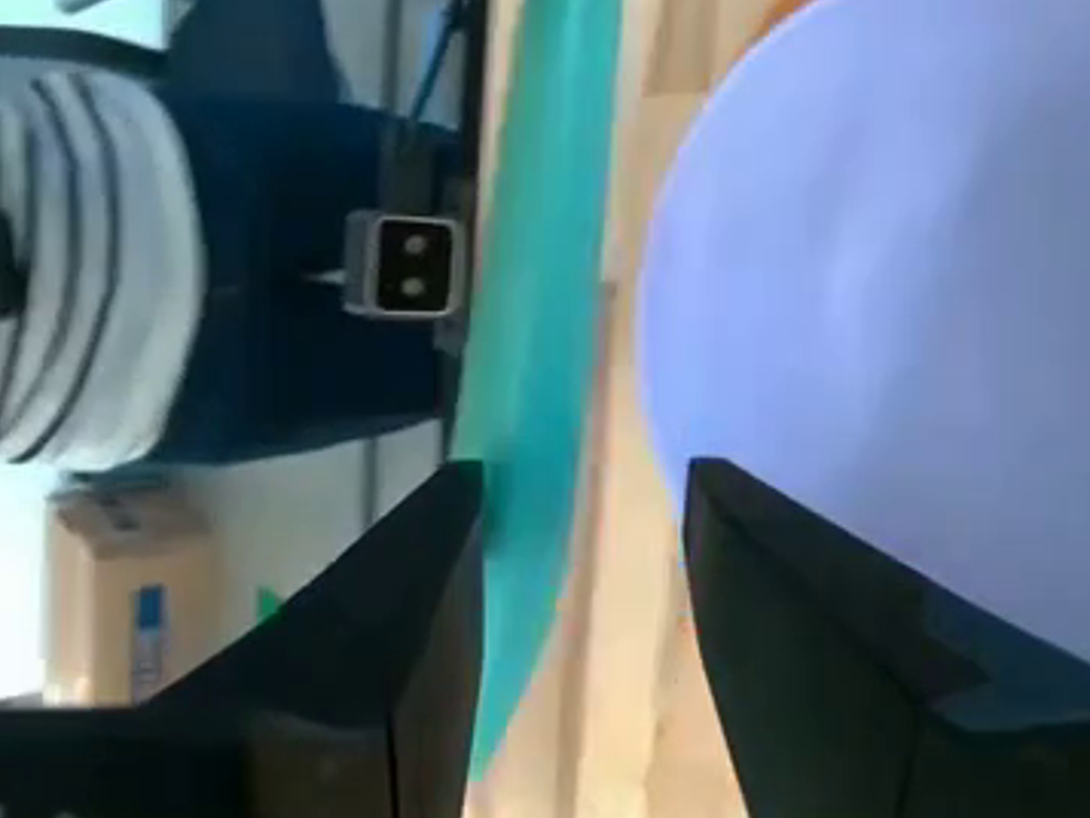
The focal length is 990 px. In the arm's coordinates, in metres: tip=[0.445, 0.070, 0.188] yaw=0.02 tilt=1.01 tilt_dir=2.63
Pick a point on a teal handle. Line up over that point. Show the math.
Teal handle: pixel (532, 325)
Going straight down, the gripper lands at: (590, 502)
Error right in the image ≈ -0.003 m
Error up in the image ≈ 0.019 m
Image right, in the arm's axes = (cos(yaw), sin(yaw)) = (cos(0.02), sin(0.02)) = (1.000, 0.020)
Image up, in the arm's axes = (-sin(yaw), cos(yaw)) = (-0.020, 1.000)
Move = error right × image right + error up × image up = -0.003 × (1.000, 0.020) + 0.019 × (-0.020, 1.000) = (-0.003, 0.019) m
New position = tip + move = (0.445, 0.070) + (-0.003, 0.019) = (0.442, 0.089) m
Length of the move = √((-0.003)² + 0.019²) = 0.019 m
Lined up before moving (within 0.02 m)? 0.019 < 0.02, so yes
